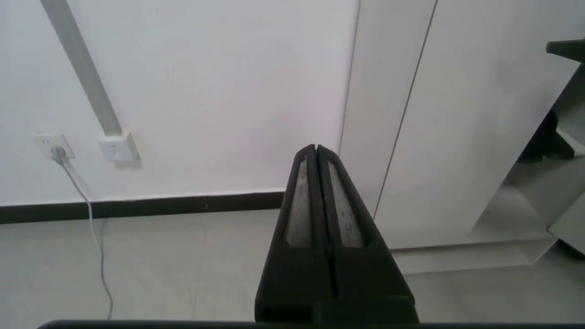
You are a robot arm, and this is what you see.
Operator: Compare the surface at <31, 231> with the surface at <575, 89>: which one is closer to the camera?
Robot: The surface at <575, 89>
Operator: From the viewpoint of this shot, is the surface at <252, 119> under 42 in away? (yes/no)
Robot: Yes
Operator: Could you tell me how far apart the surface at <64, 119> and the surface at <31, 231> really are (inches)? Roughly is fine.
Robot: About 13 in
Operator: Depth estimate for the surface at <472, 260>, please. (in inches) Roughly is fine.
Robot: About 28 in
